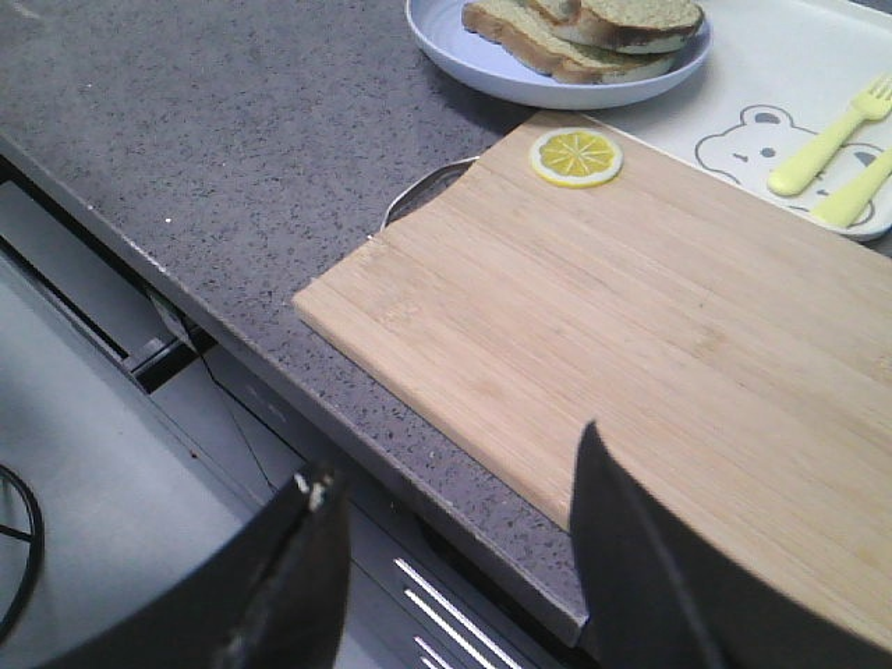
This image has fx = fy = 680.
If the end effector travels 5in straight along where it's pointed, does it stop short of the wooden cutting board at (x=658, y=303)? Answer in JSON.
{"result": true}
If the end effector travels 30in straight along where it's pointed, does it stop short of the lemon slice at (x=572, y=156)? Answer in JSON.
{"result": false}
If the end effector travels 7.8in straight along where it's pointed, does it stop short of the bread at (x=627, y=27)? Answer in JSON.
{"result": true}
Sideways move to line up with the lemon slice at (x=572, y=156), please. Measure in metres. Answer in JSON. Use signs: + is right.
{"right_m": 0.077}
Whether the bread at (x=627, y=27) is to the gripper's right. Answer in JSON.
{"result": true}
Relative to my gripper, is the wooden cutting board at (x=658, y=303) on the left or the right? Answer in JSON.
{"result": "right"}
